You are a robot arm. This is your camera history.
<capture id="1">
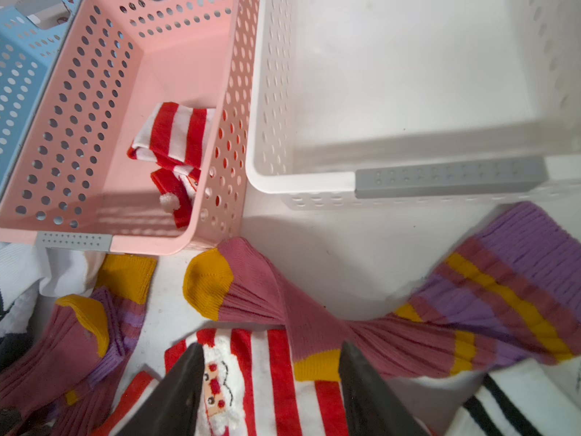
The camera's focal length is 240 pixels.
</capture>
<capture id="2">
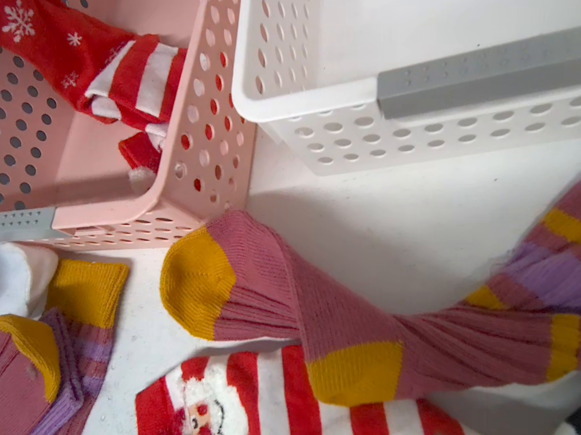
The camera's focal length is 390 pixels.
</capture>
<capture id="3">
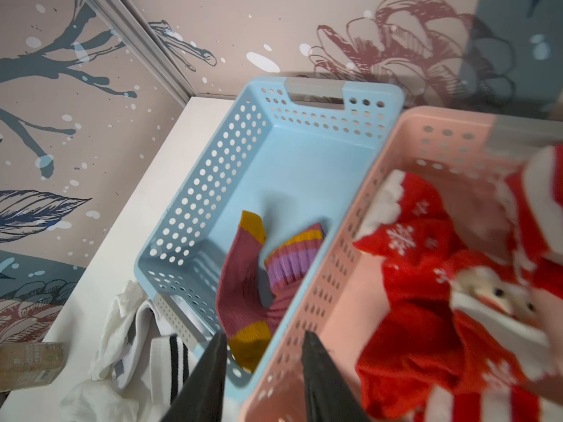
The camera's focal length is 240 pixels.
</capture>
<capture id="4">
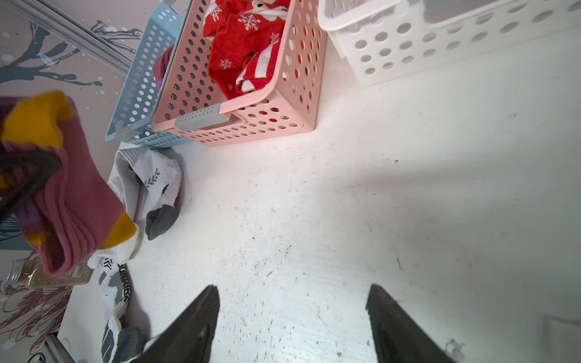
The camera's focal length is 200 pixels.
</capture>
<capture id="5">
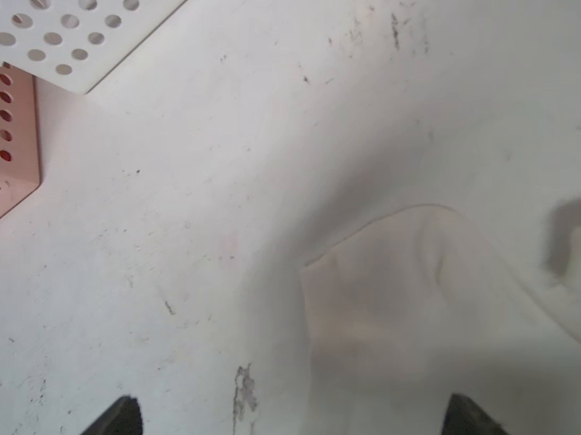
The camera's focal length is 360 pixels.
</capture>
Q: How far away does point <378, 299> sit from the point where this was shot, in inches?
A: About 5.1 inches.
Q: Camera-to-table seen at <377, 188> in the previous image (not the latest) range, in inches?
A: About 6.9 inches.
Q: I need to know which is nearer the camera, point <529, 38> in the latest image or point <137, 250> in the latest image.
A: Point <529, 38> in the latest image.
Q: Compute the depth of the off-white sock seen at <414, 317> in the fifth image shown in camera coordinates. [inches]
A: About 4.9 inches.
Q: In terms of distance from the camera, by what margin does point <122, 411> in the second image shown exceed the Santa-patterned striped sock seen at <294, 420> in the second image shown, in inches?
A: About 2.4 inches.
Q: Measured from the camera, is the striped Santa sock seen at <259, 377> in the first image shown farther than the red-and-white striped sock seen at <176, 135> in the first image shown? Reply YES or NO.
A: NO.
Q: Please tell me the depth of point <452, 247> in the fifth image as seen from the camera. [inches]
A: About 4.8 inches.
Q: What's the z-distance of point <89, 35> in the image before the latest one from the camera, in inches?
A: About 23.2 inches.
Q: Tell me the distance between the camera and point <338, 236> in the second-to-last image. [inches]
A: About 7.2 inches.
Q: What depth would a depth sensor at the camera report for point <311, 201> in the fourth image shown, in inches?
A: About 8.1 inches.
